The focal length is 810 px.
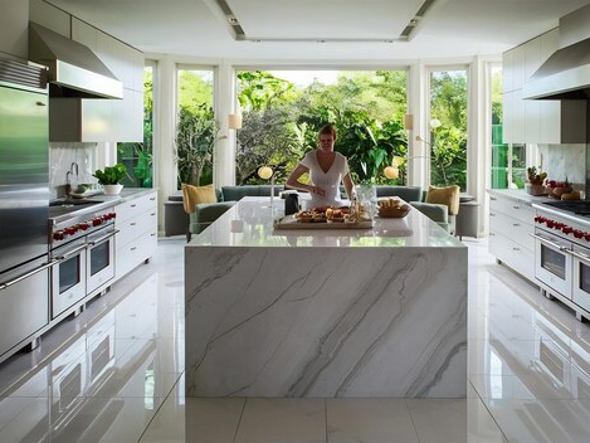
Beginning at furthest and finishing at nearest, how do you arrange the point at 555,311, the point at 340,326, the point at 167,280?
the point at 167,280 > the point at 555,311 > the point at 340,326

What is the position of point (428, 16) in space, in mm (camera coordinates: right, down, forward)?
(1248, -1913, 7527)

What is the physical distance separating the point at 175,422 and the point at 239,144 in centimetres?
910

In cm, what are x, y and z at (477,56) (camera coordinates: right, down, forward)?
(261, -237, 1150)

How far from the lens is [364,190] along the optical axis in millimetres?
5232

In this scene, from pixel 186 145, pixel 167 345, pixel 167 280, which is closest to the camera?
pixel 167 345

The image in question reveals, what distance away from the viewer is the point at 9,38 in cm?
513

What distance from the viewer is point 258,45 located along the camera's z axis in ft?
33.1

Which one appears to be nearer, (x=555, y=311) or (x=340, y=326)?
(x=340, y=326)

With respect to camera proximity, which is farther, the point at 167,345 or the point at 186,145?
the point at 186,145

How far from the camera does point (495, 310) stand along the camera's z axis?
6.56 m

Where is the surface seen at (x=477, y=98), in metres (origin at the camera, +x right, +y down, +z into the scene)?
(2.65, -1.78, 11.66)

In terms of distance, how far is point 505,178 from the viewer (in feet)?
36.9

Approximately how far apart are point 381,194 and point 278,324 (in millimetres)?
6972

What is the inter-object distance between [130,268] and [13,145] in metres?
3.46

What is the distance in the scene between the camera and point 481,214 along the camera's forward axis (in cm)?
1185

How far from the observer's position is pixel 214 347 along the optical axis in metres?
4.27

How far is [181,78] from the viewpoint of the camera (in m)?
12.0

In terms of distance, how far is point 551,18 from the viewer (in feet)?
23.9

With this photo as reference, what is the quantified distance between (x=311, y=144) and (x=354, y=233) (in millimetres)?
8375

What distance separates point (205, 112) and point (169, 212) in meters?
1.74

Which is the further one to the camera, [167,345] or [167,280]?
[167,280]

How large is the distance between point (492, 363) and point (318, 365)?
127 cm
